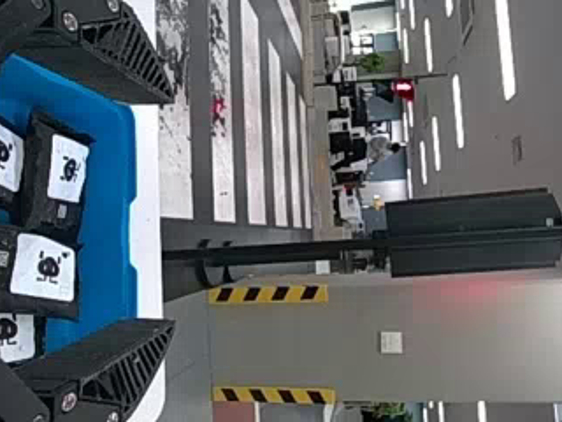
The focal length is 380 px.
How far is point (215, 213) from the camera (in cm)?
272.4
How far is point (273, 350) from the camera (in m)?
2.432
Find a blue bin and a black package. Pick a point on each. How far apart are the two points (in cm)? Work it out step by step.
Blue bin: pixel (28, 88), depth: about 37.5 cm
Black package: pixel (37, 285), depth: about 35.2 cm
Difference across the image: about 19.3 cm
Depth difference = 37.5 - 35.2 = 2.3 cm
Straight-line distance = sqrt(difference across the image^2 + depth difference^2) = sqrt(19.3^2 + 2.3^2) = 19.4 cm
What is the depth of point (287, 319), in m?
2.426
